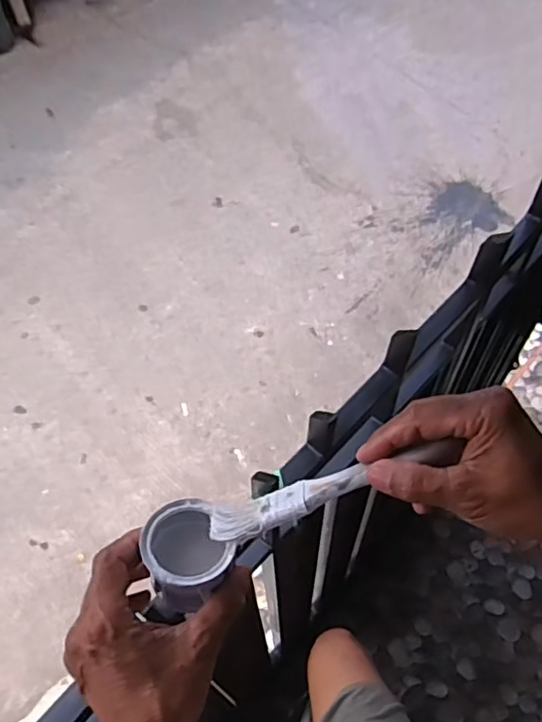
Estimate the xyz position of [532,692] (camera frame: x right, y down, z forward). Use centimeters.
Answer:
(100.2, 128.5, 201.6)

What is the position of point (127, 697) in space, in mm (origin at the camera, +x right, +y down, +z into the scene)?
(-79, 189, 311)

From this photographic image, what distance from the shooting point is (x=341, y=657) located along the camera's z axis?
0.70 m

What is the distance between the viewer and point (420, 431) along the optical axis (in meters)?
0.32

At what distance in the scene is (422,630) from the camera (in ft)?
7.19

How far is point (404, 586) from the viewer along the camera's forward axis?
226.3cm

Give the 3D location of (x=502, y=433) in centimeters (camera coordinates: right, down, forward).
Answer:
(11.9, 4.1, 29.7)

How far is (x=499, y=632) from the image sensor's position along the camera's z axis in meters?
2.15

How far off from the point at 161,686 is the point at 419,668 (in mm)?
2180

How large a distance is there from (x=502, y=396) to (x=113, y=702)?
10.60 inches

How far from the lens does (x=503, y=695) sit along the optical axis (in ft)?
6.64

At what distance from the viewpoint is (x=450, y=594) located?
2251 mm

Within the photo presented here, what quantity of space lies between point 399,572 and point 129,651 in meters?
2.18

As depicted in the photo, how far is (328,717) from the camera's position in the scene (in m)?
0.58

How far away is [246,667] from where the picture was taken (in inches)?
66.21
